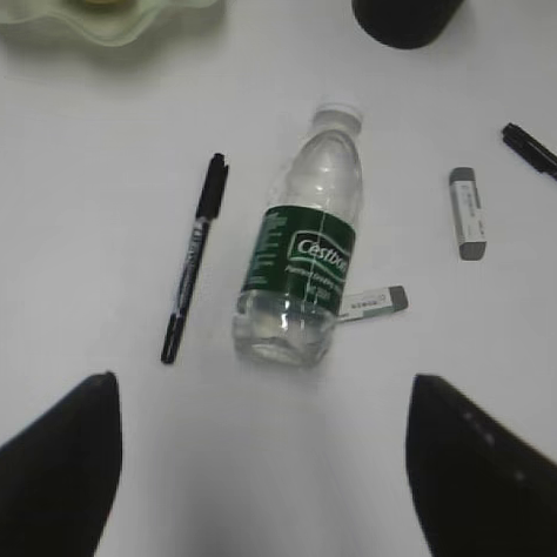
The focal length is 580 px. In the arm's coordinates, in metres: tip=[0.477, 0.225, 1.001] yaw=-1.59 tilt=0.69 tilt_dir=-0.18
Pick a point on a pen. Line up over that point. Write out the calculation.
Pen: at (209, 202)
Going straight down, the gripper lands at: (203, 433)
Offset right in the picture ≈ -0.001 m
Offset up in the picture ≈ 0.142 m
Picture right, in the arm's axes = (cos(yaw), sin(yaw)) = (cos(-1.59), sin(-1.59)) = (-0.019, -1.000)
Picture up, in the arm's axes = (-sin(yaw), cos(yaw)) = (1.000, -0.019)
Move = offset right · picture right + offset up · picture up = -0.001 · (-0.019, -1.000) + 0.142 · (1.000, -0.019) = (0.142, -0.002) m
Target = tip + move = (0.477, 0.225) + (0.142, -0.002) = (0.619, 0.223) m
Length of the move = √(0.142² + (-0.002)²) = 0.142 m
Lined up before moving (within 0.02 m)? 0.142 ≥ 0.02, so no
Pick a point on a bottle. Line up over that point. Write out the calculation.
Bottle: at (290, 296)
Going straight down, the gripper lands at: (203, 433)
Offset right in the picture ≈ 0.042 m
Offset up in the picture ≈ 0.070 m
Picture right, in the arm's axes = (cos(yaw), sin(yaw)) = (cos(-1.59), sin(-1.59)) = (-0.019, -1.000)
Picture up, in the arm's axes = (-sin(yaw), cos(yaw)) = (1.000, -0.019)
Move = offset right · picture right + offset up · picture up = 0.042 · (-0.019, -1.000) + 0.070 · (1.000, -0.019) = (0.069, -0.043) m
Target = tip + move = (0.477, 0.225) + (0.069, -0.043) = (0.546, 0.182) m
Length of the move = √(0.069² + (-0.043)²) = 0.081 m
Lined up before moving (within 0.02 m)? 0.081 ≥ 0.02, so no
